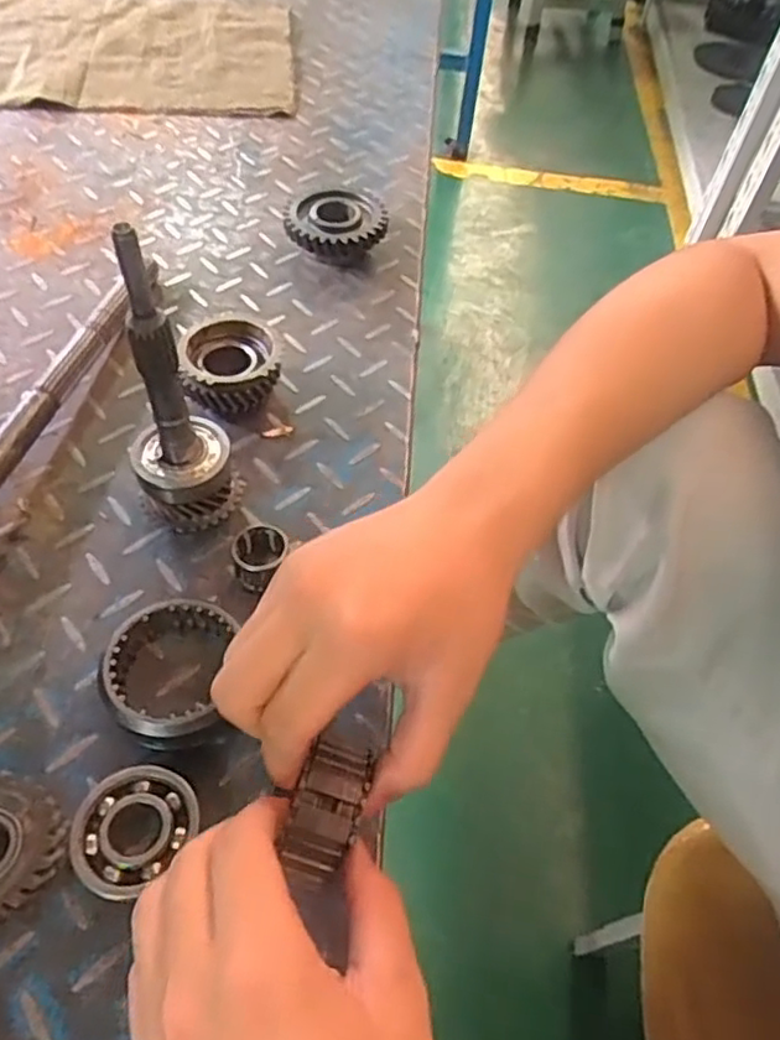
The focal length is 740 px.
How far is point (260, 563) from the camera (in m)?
0.376
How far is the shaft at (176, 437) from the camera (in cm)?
36.4
